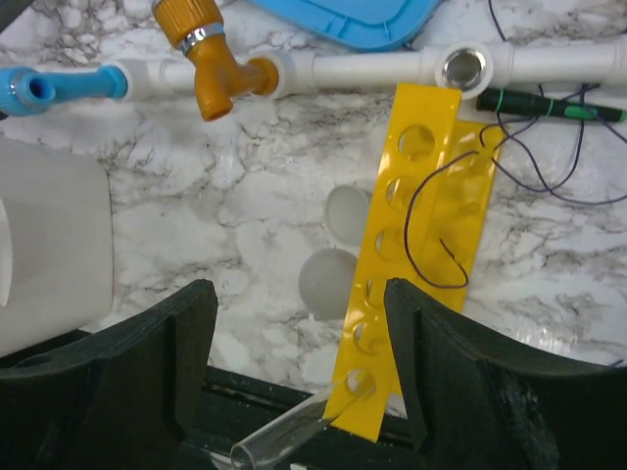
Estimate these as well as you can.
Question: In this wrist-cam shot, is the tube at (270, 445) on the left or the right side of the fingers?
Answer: I'm going with left.

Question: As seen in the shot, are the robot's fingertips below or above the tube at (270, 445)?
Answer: In the shot, the robot's fingertips are above the tube at (270, 445).

